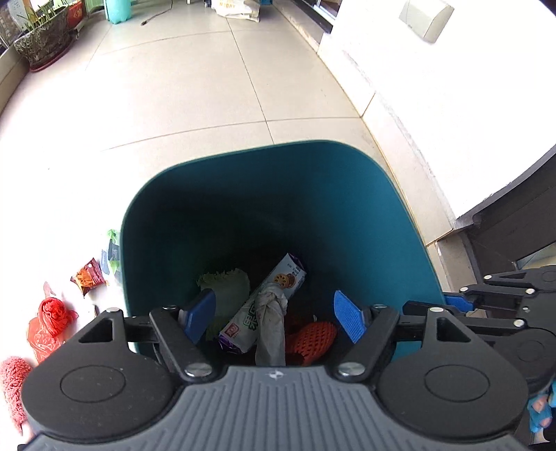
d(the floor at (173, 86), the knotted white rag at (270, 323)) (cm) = 66
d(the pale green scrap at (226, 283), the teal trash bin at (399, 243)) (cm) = 28
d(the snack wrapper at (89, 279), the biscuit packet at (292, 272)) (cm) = 36
